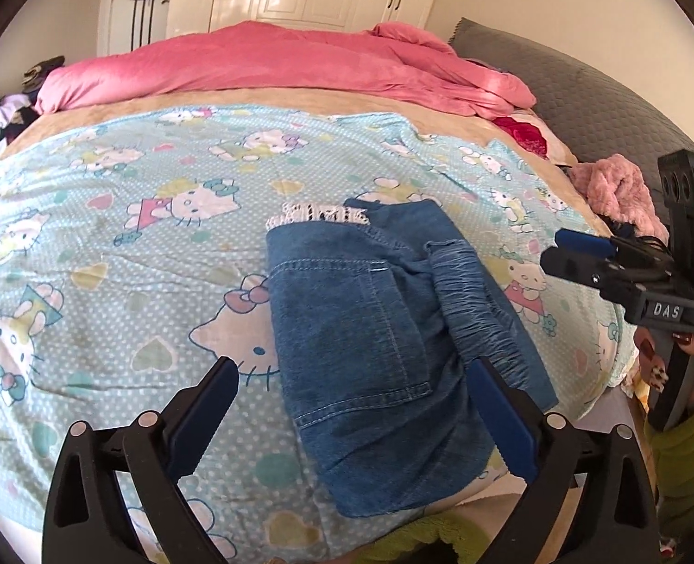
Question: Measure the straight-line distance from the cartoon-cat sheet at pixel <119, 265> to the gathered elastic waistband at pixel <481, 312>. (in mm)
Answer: 268

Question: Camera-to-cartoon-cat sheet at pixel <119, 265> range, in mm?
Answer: 177

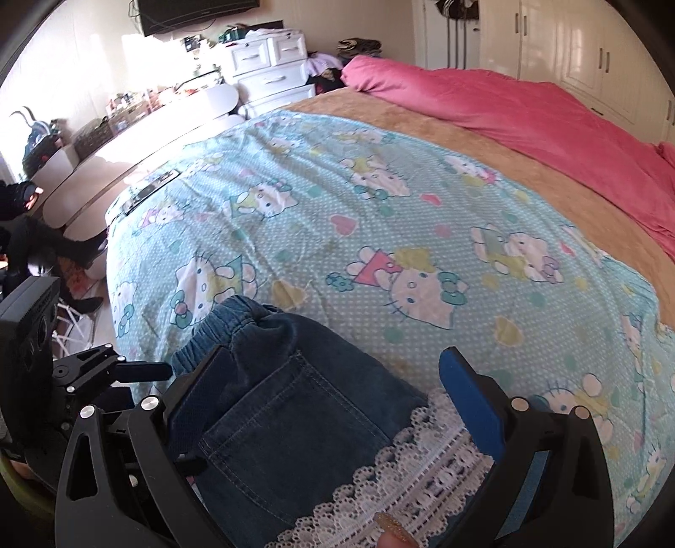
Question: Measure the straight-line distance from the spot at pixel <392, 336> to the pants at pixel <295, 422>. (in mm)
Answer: 109

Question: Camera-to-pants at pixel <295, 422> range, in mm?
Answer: 152

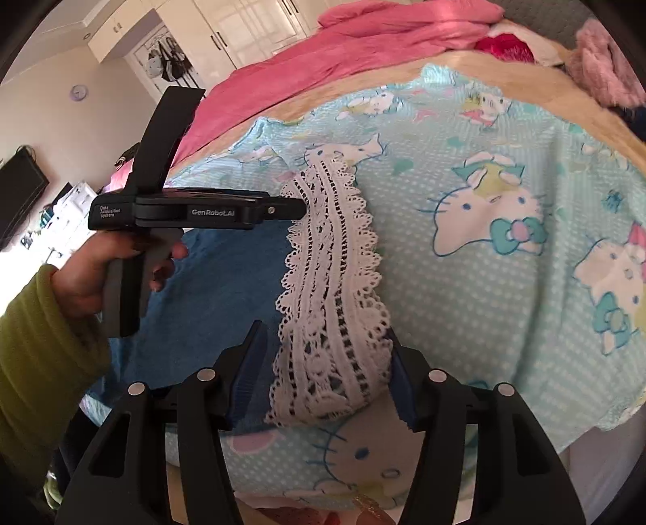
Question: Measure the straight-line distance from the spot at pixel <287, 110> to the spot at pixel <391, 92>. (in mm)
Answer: 283

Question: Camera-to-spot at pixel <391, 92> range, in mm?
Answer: 336

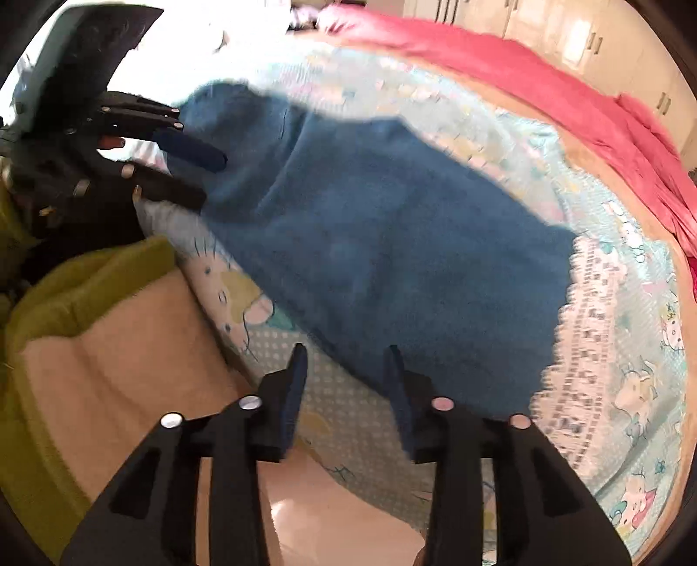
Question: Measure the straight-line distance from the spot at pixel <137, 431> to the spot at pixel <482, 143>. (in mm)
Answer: 444

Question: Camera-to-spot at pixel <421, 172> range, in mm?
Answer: 210

